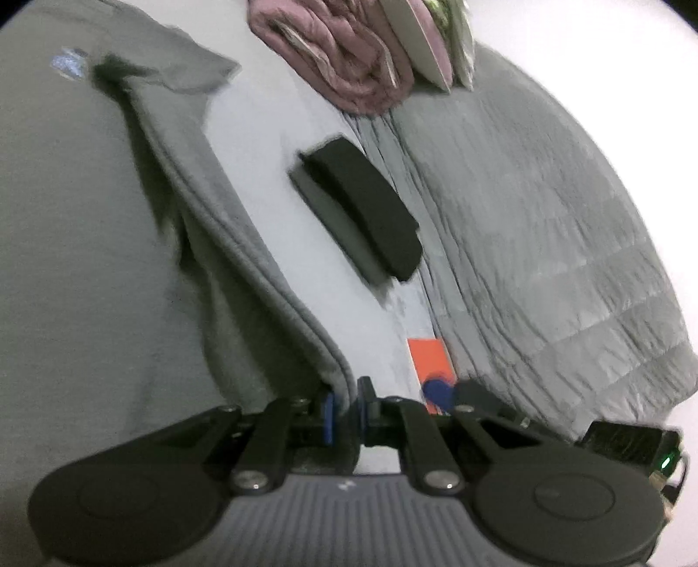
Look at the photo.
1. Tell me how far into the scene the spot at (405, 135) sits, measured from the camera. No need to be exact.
81 centimeters
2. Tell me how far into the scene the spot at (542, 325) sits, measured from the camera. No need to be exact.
57 centimeters
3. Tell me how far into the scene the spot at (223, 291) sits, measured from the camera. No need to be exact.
15 centimeters
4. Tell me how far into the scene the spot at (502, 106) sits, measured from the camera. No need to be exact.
76 centimeters
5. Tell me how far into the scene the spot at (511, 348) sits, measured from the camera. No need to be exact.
58 centimeters
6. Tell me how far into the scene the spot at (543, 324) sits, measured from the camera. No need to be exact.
57 centimeters
